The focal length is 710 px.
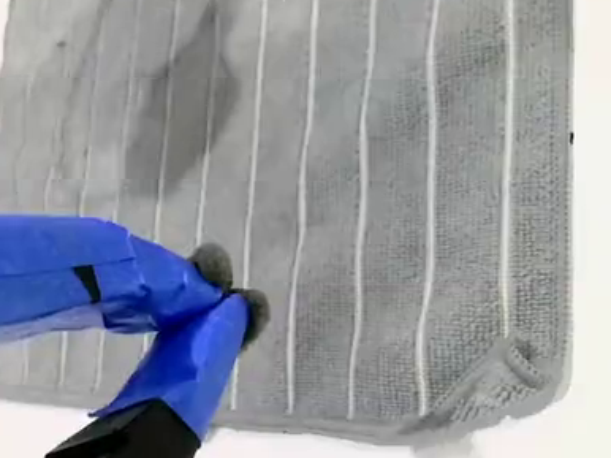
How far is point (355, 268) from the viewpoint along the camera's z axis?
234mm

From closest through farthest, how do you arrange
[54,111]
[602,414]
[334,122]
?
[602,414] < [334,122] < [54,111]

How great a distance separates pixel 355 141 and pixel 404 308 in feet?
0.20

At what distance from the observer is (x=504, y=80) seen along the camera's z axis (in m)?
0.22

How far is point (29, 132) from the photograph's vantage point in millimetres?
368

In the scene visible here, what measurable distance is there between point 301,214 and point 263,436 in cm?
7.8

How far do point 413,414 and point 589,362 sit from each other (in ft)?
0.17

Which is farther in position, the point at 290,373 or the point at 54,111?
the point at 54,111

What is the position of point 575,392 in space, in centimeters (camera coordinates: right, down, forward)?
(7.1, 4.3, 19.1)

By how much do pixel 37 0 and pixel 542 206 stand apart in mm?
309

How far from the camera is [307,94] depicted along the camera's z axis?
0.26 m

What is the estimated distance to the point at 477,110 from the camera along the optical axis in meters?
0.22

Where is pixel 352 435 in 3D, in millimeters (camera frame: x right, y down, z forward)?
(15, 65, 225)

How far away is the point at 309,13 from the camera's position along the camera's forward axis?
0.27 metres

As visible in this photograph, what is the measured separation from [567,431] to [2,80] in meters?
0.34

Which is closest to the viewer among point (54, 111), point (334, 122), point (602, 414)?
point (602, 414)

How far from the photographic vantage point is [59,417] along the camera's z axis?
308mm

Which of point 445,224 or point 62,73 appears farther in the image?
point 62,73

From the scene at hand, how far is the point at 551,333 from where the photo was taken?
195 mm

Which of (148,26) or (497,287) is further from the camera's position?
(148,26)

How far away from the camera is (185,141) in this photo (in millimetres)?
297

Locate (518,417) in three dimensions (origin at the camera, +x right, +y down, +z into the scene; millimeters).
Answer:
(59, 52, 199)

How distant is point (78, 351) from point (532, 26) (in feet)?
0.72
